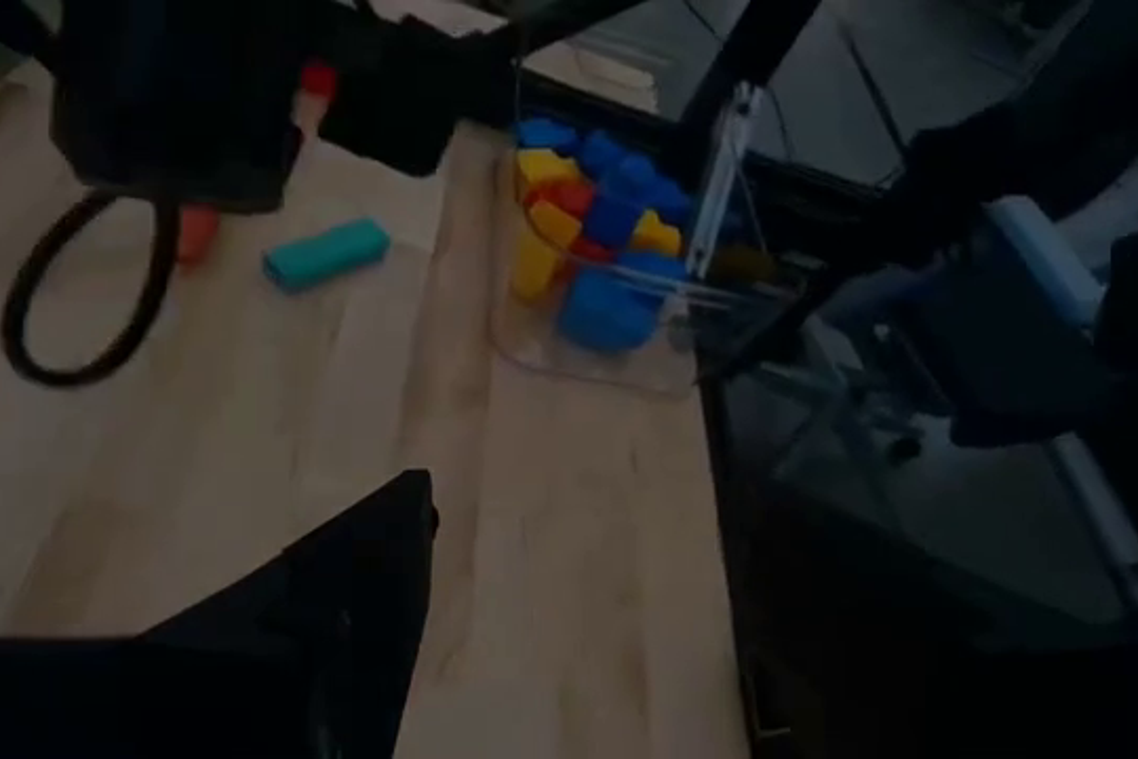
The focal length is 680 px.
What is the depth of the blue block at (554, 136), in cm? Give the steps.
Physical size ≈ 5.0 cm
Endpoints: (516, 130), (578, 141)
Size in the image = √((578 - 516)² + (141 - 130)²) = 63 px
Depth = focal length · physical size / size in the image = 680 · 5.0 / 63 = 54.0 cm
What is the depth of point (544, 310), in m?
0.464
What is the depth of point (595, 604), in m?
0.358
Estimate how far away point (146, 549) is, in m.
0.298
